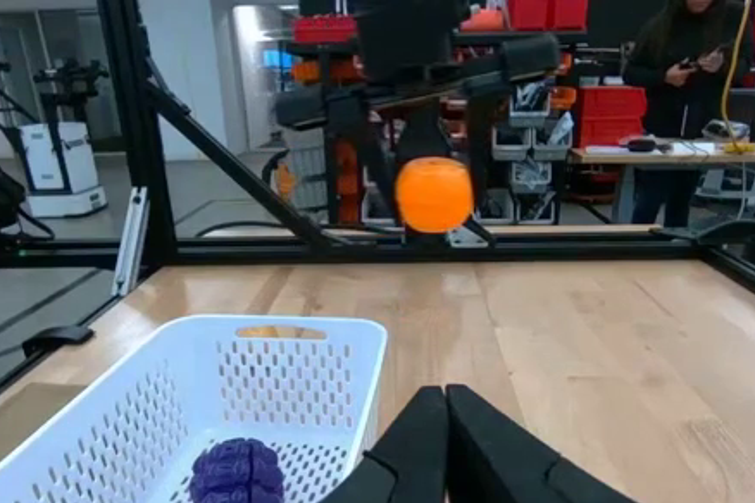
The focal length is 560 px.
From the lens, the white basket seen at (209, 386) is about thirty-eight centimetres away.
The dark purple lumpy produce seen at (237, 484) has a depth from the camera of twenty-eight centimetres.
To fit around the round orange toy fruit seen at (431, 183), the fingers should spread five centimetres.
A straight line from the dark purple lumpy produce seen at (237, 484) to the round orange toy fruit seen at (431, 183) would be twenty-one centimetres long.
